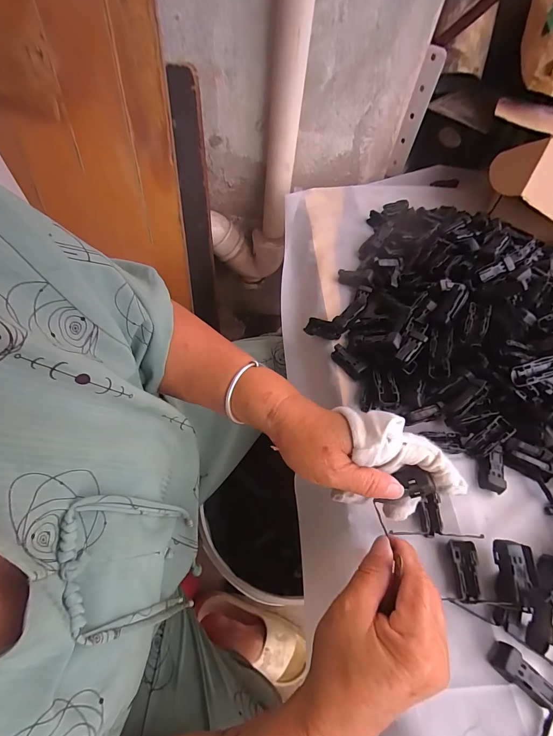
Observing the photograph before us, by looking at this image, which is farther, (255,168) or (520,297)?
(255,168)

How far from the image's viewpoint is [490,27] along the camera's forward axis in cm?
60.8

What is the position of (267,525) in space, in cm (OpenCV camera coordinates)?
(-1.4, 22.3, 45.3)

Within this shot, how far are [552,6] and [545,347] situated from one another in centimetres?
52.8

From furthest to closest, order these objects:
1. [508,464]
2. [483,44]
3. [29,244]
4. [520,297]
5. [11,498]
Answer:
[483,44]
[520,297]
[508,464]
[29,244]
[11,498]

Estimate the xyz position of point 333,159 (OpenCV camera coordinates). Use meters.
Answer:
(0.104, -0.384, 0.669)

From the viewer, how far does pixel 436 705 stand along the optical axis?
0.240 metres

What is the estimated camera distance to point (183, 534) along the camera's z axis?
0.321m

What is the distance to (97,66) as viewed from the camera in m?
0.518

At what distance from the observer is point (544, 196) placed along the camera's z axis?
501 millimetres

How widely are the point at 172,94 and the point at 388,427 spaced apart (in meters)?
0.625

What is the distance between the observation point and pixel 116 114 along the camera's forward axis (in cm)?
55.0

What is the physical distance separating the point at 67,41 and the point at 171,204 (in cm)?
23.2

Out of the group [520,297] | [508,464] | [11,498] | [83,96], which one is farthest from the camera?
[83,96]

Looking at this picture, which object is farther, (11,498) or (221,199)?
(221,199)

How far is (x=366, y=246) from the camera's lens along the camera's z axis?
52.2cm

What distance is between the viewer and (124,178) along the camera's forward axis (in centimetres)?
61.0

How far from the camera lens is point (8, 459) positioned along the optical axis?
16.9 cm

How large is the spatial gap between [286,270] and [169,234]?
0.299 meters

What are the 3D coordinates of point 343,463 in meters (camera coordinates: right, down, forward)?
(0.047, 0.070, 0.240)

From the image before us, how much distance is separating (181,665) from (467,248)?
1.959 feet

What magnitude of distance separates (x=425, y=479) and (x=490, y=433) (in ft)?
0.487

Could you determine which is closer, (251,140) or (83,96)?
(83,96)
